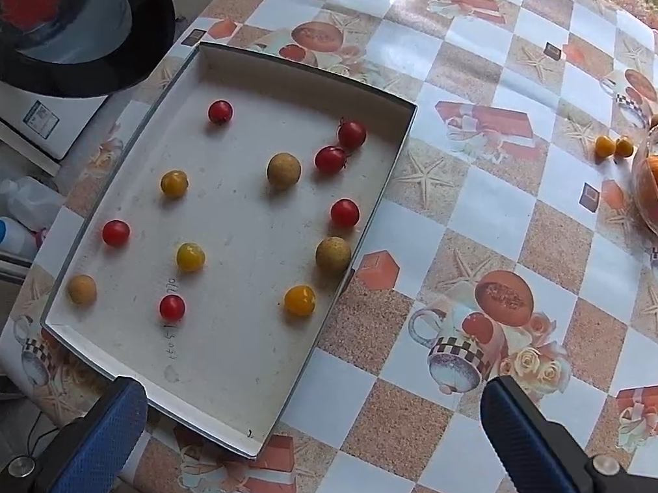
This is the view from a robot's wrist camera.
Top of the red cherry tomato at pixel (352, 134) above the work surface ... 2.1 centimeters
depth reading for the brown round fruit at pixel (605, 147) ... 29.6 centimeters
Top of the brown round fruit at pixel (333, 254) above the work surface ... 2.5 centimeters
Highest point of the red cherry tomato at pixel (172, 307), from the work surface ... 2.0 centimeters
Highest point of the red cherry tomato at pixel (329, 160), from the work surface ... 2.2 centimeters
